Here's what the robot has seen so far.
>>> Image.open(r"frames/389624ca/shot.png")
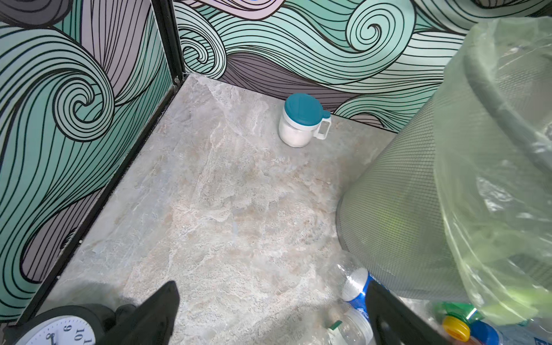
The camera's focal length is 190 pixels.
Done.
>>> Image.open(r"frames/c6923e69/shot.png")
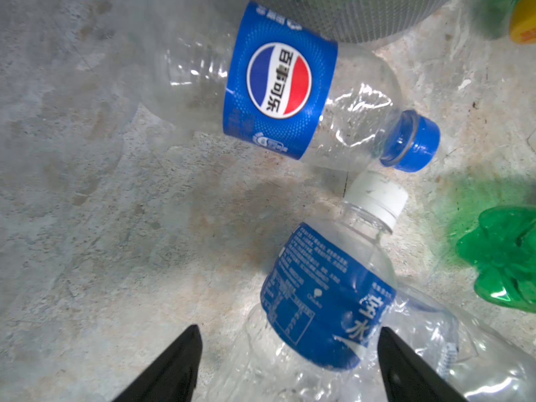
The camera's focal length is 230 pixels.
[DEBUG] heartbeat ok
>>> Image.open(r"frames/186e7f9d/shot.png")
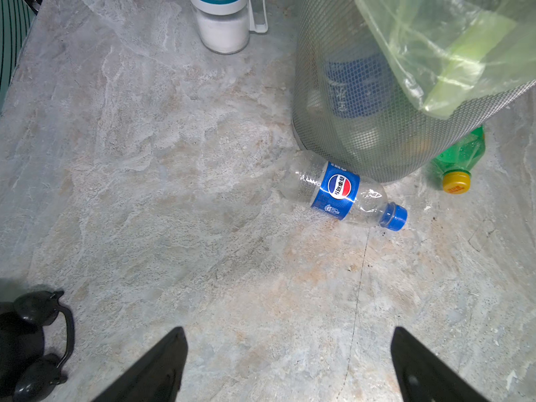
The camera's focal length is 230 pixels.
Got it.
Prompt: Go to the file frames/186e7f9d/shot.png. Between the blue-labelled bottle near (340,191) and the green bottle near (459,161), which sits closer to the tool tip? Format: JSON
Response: {"result": "blue-labelled bottle"}

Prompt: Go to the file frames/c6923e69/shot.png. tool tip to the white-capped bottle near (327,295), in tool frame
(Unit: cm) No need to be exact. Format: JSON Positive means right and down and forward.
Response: {"right_cm": 2, "down_cm": -1, "forward_cm": 1}

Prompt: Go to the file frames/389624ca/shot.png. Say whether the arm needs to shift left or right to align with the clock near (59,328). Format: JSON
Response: {"result": "left"}

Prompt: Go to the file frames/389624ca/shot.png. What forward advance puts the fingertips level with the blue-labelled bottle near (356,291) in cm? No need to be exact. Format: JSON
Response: {"result_cm": 12}

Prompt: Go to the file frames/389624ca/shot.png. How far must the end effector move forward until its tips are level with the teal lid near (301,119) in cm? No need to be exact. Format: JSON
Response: {"result_cm": 33}

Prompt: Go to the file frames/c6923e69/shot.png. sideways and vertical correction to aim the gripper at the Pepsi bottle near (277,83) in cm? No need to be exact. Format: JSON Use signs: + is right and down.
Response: {"right_cm": 0, "down_cm": -9}

